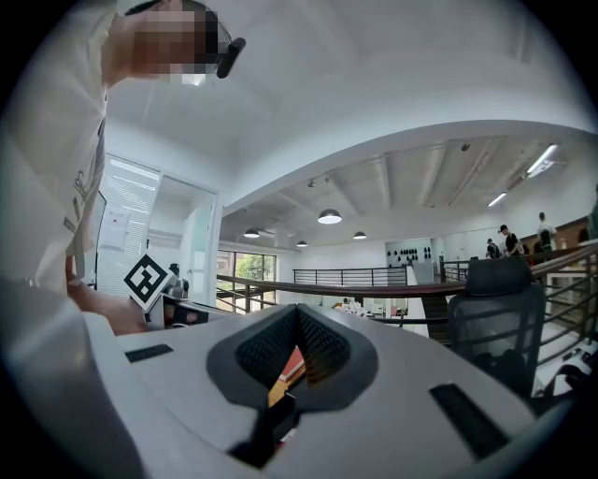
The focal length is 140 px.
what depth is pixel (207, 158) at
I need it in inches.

81.5 in

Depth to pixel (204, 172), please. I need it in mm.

2032 mm

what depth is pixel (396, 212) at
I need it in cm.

531.3 cm

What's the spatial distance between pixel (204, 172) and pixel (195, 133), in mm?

776 mm

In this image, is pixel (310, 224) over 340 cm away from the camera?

yes

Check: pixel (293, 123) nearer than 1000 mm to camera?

no

